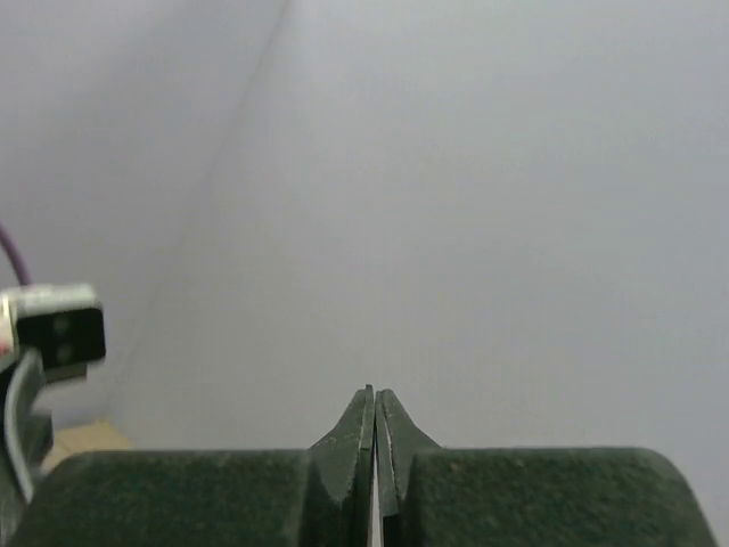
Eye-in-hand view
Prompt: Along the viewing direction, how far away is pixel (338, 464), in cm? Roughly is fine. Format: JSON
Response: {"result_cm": 8}

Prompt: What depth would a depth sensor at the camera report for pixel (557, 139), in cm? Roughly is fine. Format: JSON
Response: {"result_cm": 66}

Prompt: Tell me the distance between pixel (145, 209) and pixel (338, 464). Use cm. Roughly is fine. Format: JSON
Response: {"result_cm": 87}

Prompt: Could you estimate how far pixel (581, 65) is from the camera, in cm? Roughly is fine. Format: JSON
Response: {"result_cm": 65}

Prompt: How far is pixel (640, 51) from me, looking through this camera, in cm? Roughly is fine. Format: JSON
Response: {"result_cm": 62}

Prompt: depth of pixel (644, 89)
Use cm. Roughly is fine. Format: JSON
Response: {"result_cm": 62}

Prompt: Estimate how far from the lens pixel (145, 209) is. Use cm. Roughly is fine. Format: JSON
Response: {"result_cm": 86}

